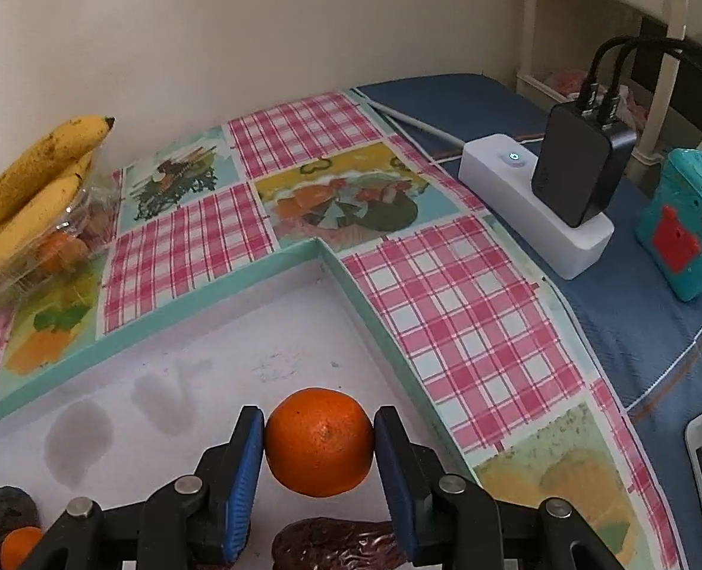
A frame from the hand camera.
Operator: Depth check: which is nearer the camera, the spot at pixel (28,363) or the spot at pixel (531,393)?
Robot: the spot at pixel (531,393)
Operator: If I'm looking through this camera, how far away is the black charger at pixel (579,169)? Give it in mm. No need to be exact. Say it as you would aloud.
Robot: one hundred sixty-five millimetres
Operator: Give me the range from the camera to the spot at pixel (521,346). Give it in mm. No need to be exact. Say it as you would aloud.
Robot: one hundred seventy-four millimetres
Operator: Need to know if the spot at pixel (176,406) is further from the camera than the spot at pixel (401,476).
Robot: yes
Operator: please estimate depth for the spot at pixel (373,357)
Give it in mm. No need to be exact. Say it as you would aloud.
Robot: one hundred seventy-two millimetres
